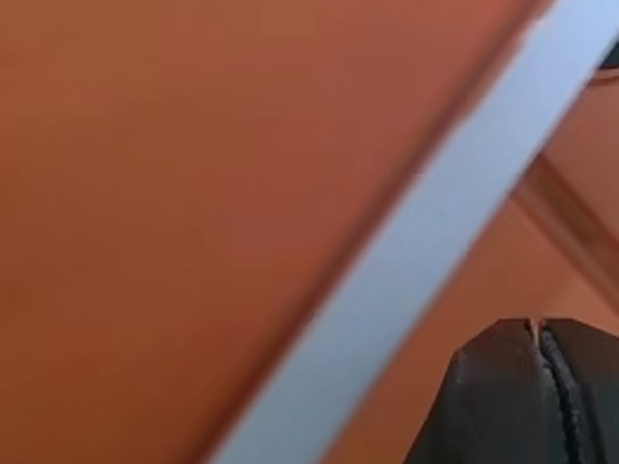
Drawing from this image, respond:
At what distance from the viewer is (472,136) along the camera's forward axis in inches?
3.34

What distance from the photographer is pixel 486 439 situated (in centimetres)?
6.9

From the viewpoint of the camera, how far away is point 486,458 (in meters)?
0.067

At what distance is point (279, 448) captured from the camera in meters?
0.083

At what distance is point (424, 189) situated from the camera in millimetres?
85

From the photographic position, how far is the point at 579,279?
11.5cm

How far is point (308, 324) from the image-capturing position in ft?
0.275
